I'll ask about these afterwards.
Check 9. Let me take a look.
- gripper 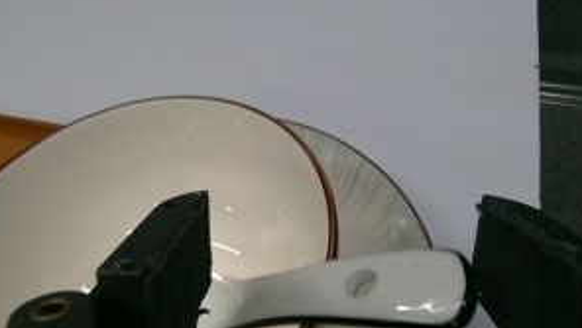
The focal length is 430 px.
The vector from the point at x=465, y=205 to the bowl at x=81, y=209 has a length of 6.3 inches.
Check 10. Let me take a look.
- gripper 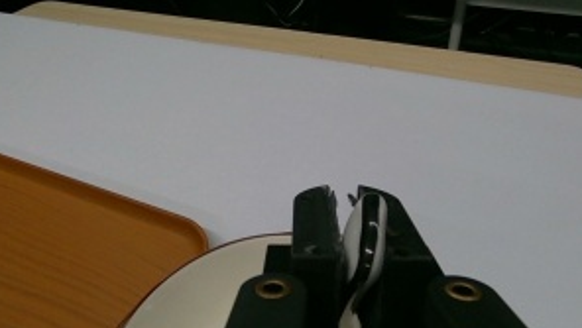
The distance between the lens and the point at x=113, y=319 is 9.3 inches.
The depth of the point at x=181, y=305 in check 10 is 6.3 inches.
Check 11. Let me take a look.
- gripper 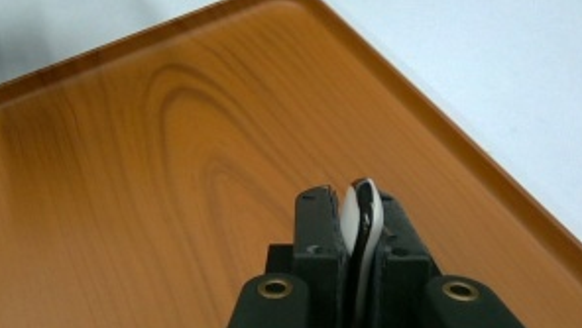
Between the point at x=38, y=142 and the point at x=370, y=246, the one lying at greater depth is the point at x=38, y=142.
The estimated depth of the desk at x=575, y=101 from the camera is 9.7 inches.
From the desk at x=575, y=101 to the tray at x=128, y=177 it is 10.3 inches.
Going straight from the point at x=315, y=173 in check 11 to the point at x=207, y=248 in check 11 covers 2.7 inches.
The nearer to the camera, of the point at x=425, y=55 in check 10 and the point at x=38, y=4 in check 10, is the point at x=425, y=55 in check 10.
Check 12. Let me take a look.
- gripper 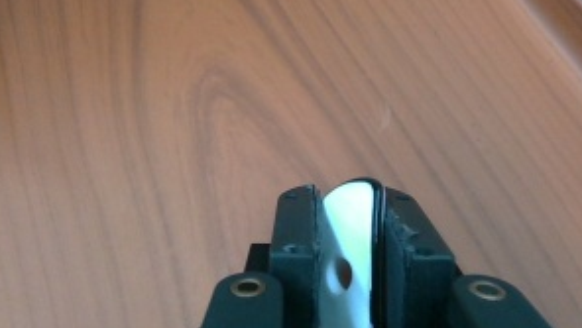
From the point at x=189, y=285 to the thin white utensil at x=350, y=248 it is 2.2 inches.
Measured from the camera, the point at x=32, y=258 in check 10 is 10.8 inches away.
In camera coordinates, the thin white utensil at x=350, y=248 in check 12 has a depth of 3.3 inches.
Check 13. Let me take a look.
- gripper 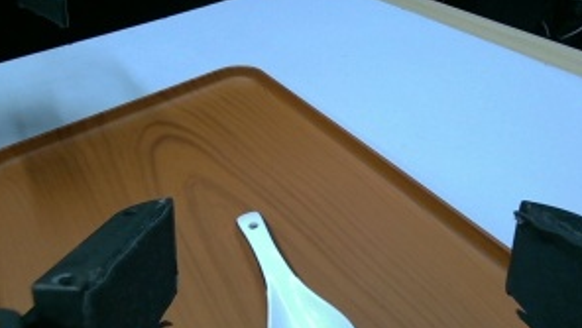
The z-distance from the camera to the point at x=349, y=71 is 17.7 inches.
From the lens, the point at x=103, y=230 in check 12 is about 5.1 inches away.
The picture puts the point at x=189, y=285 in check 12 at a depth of 4.7 inches.
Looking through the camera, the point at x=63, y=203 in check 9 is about 5.6 inches away.
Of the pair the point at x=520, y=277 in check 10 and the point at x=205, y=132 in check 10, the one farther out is the point at x=205, y=132 in check 10.
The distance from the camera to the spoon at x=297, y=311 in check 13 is 8.7 inches.
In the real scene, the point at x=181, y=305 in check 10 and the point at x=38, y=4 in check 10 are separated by 28.6 inches, point to point.
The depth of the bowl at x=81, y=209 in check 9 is 5.8 inches.
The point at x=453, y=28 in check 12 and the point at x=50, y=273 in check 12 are 6.0 inches apart.
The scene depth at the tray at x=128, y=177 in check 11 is 9.5 inches.
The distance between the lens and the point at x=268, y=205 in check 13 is 11.9 inches.
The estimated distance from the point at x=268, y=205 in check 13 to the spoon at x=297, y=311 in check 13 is 3.8 inches.
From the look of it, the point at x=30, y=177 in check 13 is 13.8 inches from the camera.
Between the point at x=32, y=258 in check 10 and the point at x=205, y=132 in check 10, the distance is 6.2 inches.
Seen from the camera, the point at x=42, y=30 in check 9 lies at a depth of 14.0 inches.
